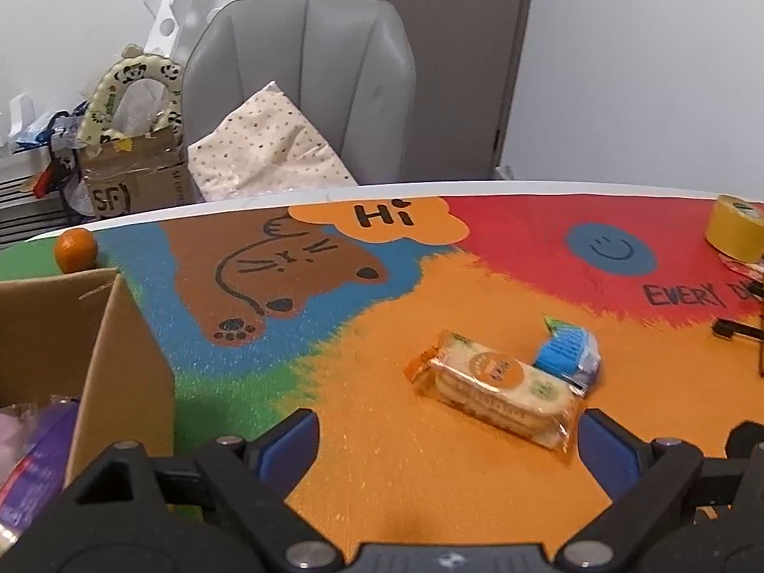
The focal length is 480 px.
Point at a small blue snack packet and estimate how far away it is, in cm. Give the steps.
Location: (566, 353)
Endpoints: (547, 340), (598, 373)
Size in the image = √((598 − 547)² + (373 − 340)²) = 61 px
Physical size ≈ 3.9 cm
Depth = focal length × physical size ÷ size in the image = 480 × 3.9 ÷ 61 = 30.7 cm
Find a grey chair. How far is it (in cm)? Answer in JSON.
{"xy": [302, 82], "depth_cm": 86.3}
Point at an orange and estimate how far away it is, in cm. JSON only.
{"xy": [76, 251], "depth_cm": 30.2}
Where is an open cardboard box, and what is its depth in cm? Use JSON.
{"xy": [99, 362], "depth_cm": 14.0}
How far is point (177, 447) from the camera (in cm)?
22.4
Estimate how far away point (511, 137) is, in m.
1.940
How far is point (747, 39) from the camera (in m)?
0.748
